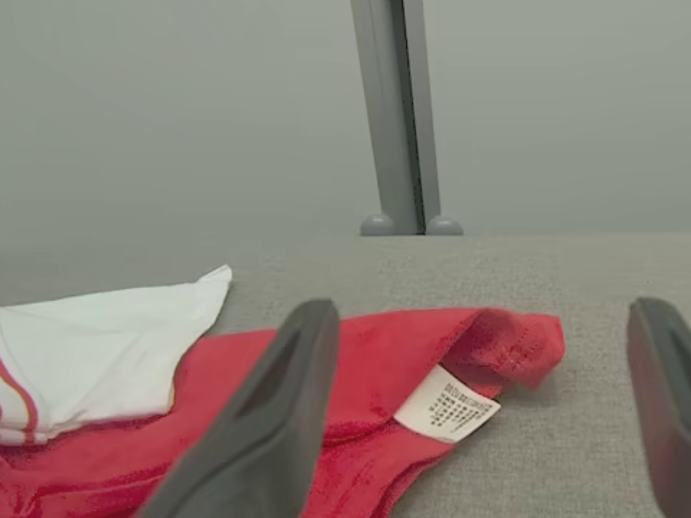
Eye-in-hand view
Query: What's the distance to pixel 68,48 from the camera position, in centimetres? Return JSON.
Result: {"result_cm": 77.9}
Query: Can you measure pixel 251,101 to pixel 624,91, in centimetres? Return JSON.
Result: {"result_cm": 37.3}
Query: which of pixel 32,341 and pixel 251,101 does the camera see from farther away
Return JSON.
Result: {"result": "pixel 251,101"}
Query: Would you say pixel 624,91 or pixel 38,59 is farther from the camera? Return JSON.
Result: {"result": "pixel 38,59"}
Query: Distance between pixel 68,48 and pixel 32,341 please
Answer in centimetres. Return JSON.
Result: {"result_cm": 52.9}
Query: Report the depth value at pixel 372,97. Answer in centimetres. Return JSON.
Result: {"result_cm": 72.1}
